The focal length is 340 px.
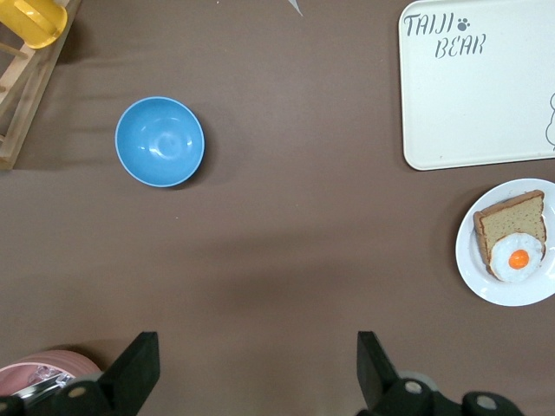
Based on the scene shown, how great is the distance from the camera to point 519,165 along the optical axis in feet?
1.876

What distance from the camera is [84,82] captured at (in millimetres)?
541

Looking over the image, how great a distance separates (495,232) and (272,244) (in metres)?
0.375

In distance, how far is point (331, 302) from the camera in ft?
1.986

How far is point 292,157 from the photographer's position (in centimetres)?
56.4

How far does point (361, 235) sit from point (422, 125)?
0.692 ft

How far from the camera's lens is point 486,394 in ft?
0.317

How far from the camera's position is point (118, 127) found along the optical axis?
50.2cm

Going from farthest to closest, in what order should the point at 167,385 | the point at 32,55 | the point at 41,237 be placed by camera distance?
the point at 167,385 → the point at 41,237 → the point at 32,55

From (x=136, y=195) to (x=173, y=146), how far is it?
0.108m

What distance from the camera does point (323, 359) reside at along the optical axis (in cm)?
62.3

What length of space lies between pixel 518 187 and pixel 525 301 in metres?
0.209

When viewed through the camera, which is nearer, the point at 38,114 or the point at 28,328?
the point at 38,114

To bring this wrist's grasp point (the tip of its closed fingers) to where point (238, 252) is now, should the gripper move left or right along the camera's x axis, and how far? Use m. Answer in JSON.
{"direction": "left", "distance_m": 0.063}

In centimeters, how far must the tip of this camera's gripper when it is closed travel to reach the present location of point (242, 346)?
49.2

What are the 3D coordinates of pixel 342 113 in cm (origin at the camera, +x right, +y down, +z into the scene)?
(10.2, -16.2, 55.4)

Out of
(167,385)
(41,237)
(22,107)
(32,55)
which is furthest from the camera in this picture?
(167,385)

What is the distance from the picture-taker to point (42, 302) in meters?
0.599

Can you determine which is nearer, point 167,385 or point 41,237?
point 41,237

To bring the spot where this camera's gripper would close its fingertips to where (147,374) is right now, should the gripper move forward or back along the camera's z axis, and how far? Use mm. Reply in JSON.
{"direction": "back", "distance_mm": 26}

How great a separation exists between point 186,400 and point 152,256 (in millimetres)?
289

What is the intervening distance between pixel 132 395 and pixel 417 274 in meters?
0.565

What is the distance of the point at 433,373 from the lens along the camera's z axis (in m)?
0.630

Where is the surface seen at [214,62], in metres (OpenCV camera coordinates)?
(-0.106, -0.240, 0.539)

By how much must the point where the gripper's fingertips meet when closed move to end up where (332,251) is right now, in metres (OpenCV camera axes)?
(0.102, 0.008, 0.427)

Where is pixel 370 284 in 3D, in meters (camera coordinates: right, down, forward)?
(0.162, 0.131, 0.601)
